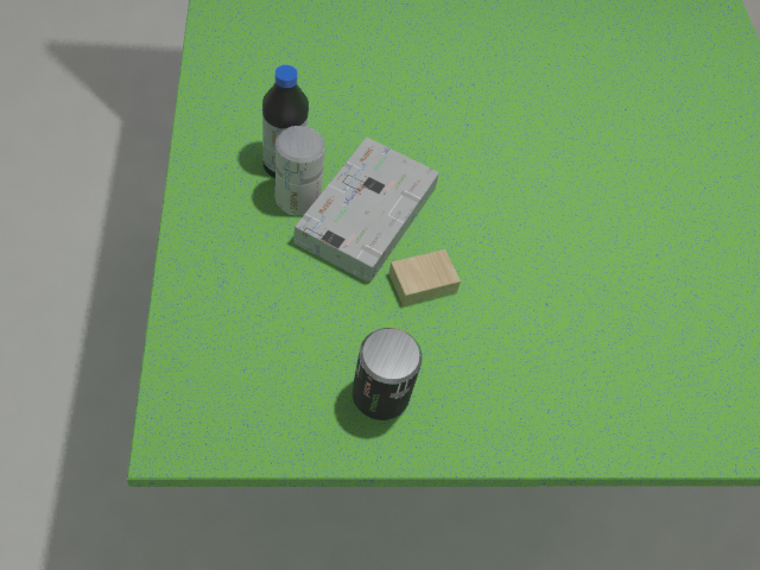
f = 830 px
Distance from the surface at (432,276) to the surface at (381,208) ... 5 inches
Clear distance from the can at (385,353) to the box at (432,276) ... 4 inches
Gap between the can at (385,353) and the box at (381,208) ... 5 inches
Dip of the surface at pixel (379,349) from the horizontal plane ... 0°
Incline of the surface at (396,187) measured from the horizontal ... 0°
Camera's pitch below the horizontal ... 56°
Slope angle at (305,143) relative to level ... 0°
